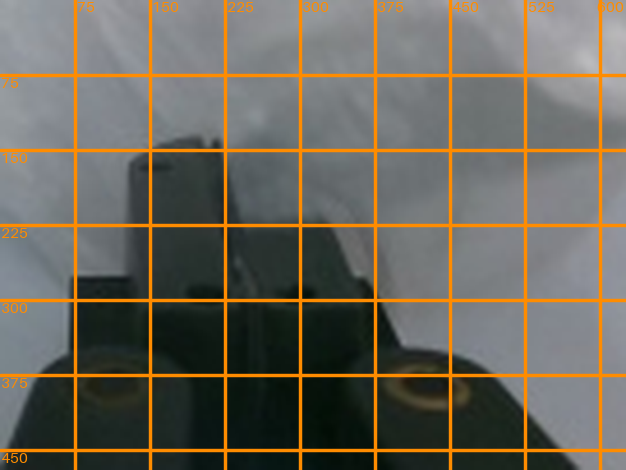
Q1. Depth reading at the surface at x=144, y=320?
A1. 7.7 cm

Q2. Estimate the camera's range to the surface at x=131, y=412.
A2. 6.7 cm

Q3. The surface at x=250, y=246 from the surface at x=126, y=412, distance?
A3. 2.6 cm

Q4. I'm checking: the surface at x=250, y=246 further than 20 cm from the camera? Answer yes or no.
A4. No

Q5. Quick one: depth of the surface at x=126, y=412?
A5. 6.7 cm

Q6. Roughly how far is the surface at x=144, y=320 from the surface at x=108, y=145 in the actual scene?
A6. 5.3 cm

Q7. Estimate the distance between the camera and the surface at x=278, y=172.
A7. 12.5 cm

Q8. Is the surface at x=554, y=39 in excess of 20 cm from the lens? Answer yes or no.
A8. No

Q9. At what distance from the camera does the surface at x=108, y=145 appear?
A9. 12.6 cm

